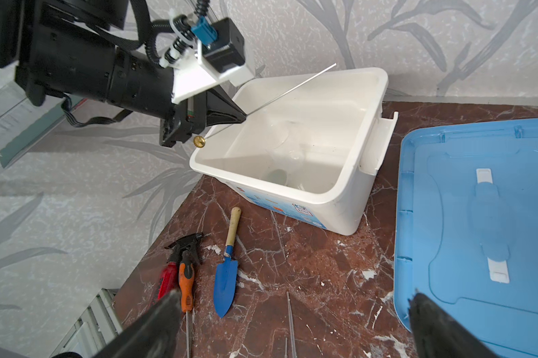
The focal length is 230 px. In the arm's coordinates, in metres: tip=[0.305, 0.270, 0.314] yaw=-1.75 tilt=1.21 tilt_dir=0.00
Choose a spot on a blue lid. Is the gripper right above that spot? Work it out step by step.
Blue lid: at (511, 232)
Spot straight below the gripper: (386, 354)
Offset right in the picture ≈ 0.200 m
Offset up in the picture ≈ 0.121 m
Picture right, in the arm's axes = (cos(yaw), sin(yaw)) = (cos(-1.75), sin(-1.75)) = (-0.178, -0.984)
Picture up, in the arm's axes = (-sin(yaw), cos(yaw)) = (0.984, -0.178)
Move = offset right × picture right + offset up × picture up = 0.200 × (-0.178, -0.984) + 0.121 × (0.984, -0.178) = (0.083, -0.218) m
Target = tip + move = (0.305, 0.270) + (0.083, -0.218) = (0.388, 0.052) m
Length of the move = √(0.083² + (-0.218)²) = 0.233 m
Lined up (within 0.02 m)? 0.233 ≥ 0.02, so no
